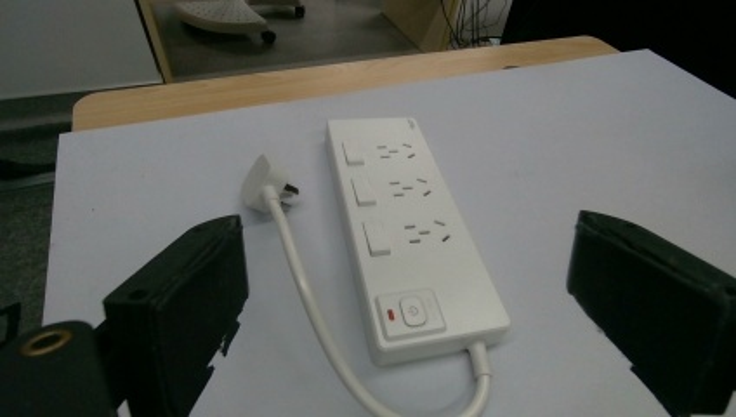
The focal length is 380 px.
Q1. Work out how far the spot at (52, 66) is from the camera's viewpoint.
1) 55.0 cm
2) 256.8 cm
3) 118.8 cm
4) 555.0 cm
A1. 3

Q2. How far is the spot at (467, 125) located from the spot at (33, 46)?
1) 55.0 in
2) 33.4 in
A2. 1

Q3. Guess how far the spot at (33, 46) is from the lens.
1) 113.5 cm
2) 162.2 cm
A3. 1

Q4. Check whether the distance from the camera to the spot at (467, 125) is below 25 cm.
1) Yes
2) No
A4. 2

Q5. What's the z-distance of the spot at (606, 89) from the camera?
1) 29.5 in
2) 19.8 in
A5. 2

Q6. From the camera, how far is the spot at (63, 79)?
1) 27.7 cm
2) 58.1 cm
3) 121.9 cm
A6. 3

